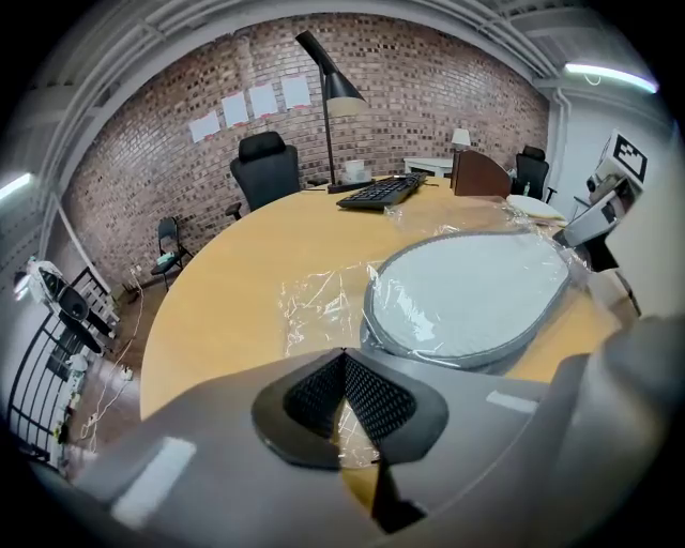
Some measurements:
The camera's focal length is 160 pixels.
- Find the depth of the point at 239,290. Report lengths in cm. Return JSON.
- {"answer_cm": 19.0}
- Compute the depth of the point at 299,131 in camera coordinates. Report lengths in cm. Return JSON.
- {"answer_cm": 116.0}
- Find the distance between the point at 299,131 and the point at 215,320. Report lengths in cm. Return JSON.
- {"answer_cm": 167.2}
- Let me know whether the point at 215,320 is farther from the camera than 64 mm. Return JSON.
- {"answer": true}
